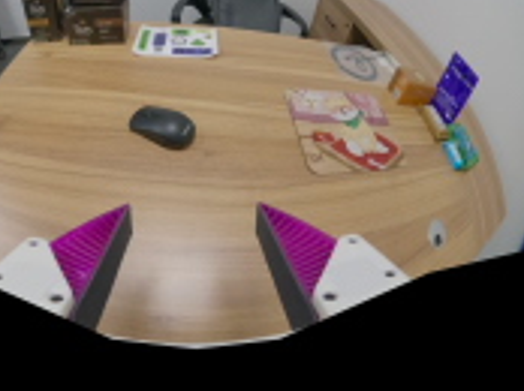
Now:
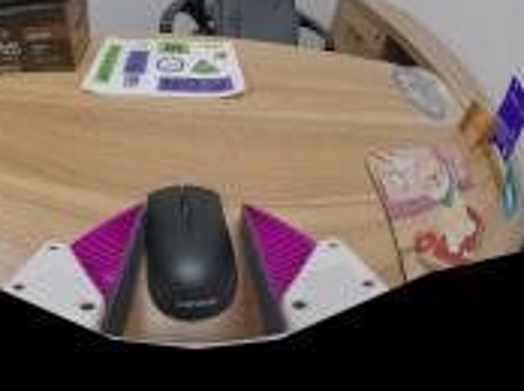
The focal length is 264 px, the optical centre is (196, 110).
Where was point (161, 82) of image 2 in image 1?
[173, 50]
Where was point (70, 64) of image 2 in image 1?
[121, 40]
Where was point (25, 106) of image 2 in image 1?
[98, 61]
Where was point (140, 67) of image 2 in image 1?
[162, 42]
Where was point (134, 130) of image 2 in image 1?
[160, 71]
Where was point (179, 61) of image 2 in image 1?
[183, 39]
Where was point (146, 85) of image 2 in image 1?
[165, 51]
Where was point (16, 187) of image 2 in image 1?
[101, 95]
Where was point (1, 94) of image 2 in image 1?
[79, 55]
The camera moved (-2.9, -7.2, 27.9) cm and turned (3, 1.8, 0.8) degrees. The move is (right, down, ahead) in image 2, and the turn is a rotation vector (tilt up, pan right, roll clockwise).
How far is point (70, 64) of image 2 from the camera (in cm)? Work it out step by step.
Match in image 1: (121, 40)
Lens distortion: too large to triangulate
Depth by eye ~ 32.0 cm
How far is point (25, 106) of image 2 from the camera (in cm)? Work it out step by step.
Match in image 1: (98, 61)
Lens distortion: too large to triangulate
Depth by eye ~ 27.0 cm
